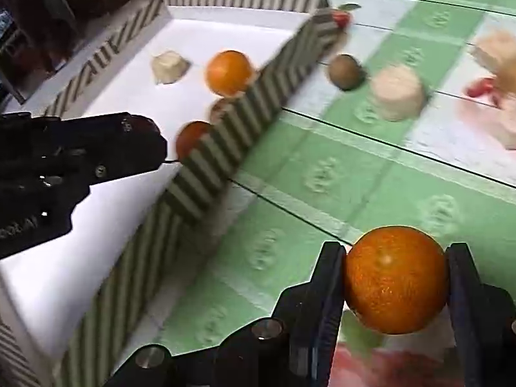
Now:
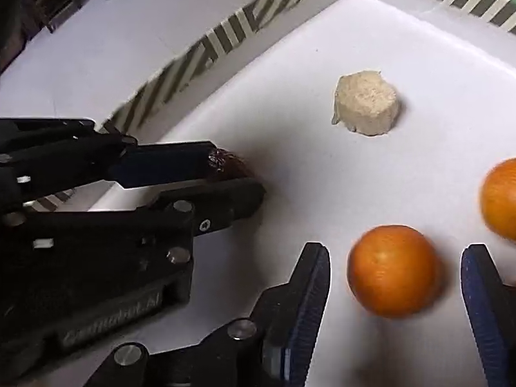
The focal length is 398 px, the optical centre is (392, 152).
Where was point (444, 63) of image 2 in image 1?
[213, 37]
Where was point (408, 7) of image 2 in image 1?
[199, 17]
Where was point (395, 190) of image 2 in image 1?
[181, 99]
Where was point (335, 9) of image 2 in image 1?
[161, 32]
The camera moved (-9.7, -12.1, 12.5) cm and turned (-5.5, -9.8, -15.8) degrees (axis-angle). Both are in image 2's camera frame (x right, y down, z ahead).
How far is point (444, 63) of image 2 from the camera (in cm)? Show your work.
Same point in image 1: (213, 37)
Lens distortion: too large to triangulate
Depth by eye ~ 20.7 cm
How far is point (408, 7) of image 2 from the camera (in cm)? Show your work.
Same point in image 1: (199, 17)
Lens distortion: too large to triangulate
Depth by eye ~ 22.7 cm
